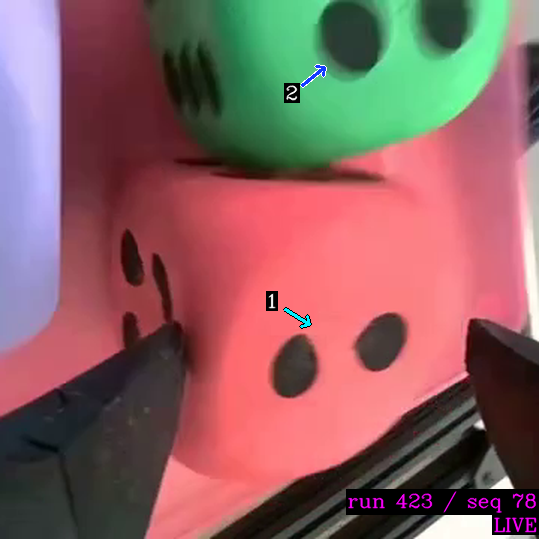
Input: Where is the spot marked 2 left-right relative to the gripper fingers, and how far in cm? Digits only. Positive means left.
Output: +0.3
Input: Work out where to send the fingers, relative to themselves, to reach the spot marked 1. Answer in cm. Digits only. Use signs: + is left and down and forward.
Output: (+0.7, -0.5, +0.2)
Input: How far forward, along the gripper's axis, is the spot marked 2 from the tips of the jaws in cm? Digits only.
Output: 1.8
